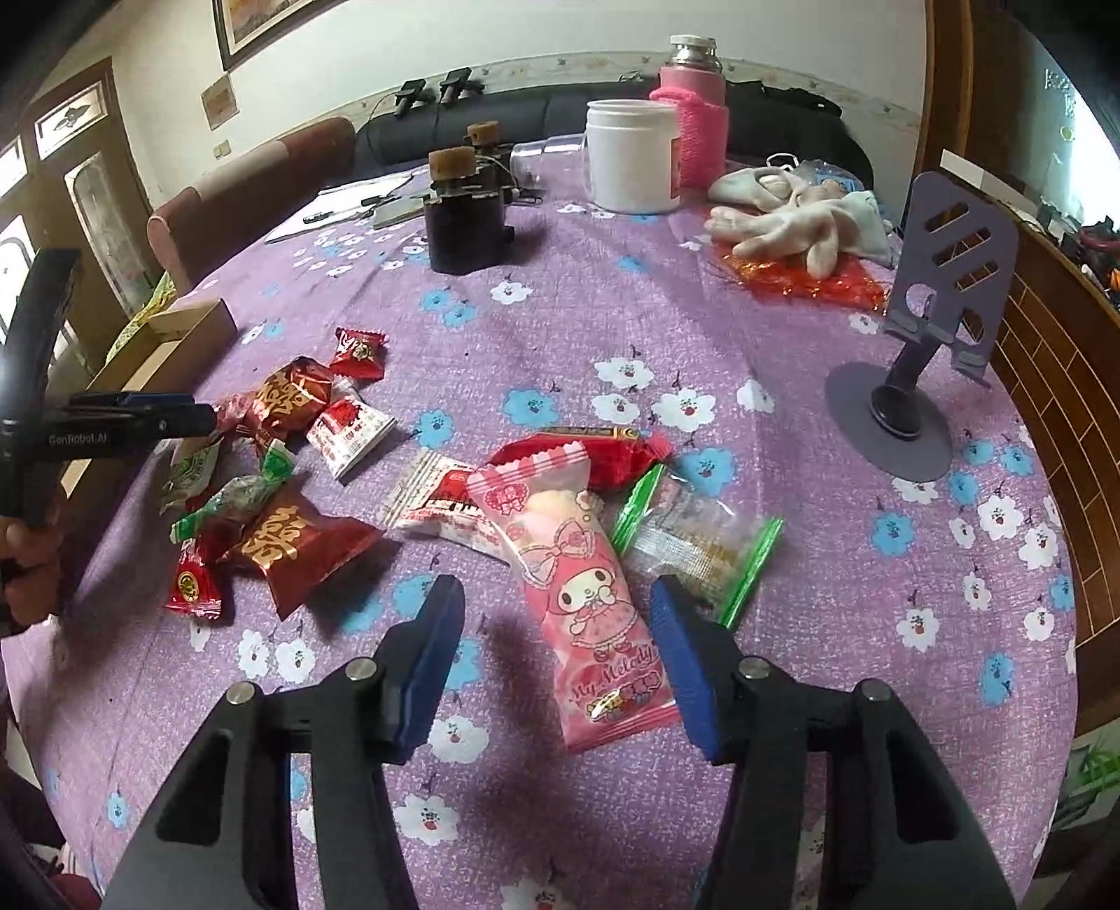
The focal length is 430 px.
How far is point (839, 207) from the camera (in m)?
0.23
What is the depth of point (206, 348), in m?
0.26
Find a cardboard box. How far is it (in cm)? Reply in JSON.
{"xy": [200, 327], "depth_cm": 25.0}
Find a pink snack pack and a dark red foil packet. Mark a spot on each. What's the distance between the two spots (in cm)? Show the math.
Pink snack pack: pixel (612, 690), depth ~ 10.6 cm
Dark red foil packet: pixel (293, 544), depth ~ 13.4 cm
Difference across the image ~ 11.6 cm
Depth difference = 13.4 - 10.6 = 2.8 cm
Total distance = sqrt(difference across the image**2 + depth difference**2) = sqrt(11.6**2 + 2.8**2) = 11.9 cm
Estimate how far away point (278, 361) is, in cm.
24.9
